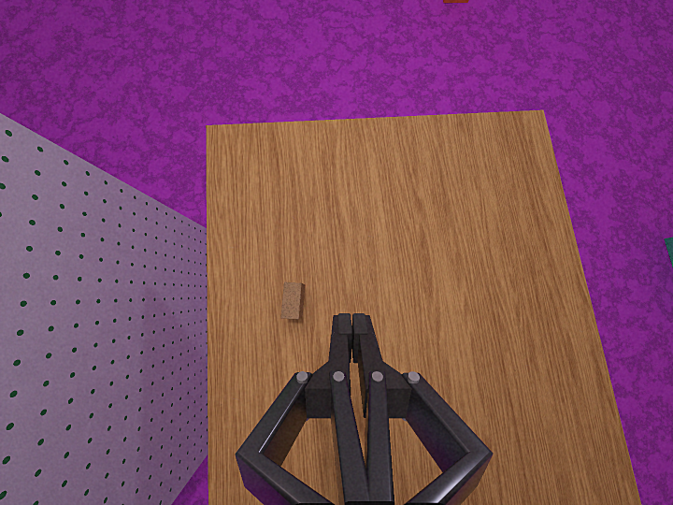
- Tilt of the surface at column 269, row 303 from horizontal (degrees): 0
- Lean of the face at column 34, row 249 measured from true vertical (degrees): 0
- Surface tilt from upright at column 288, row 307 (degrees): 90
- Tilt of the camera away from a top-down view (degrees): 10
